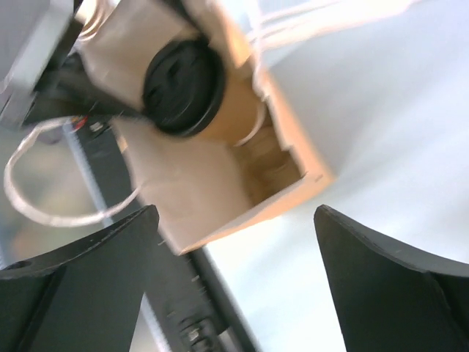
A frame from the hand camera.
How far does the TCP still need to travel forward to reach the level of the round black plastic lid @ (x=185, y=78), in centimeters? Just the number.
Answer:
12.3
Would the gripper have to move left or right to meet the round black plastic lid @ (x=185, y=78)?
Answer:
left
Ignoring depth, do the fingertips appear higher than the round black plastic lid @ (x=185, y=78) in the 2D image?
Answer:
no
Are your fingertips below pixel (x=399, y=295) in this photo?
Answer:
no
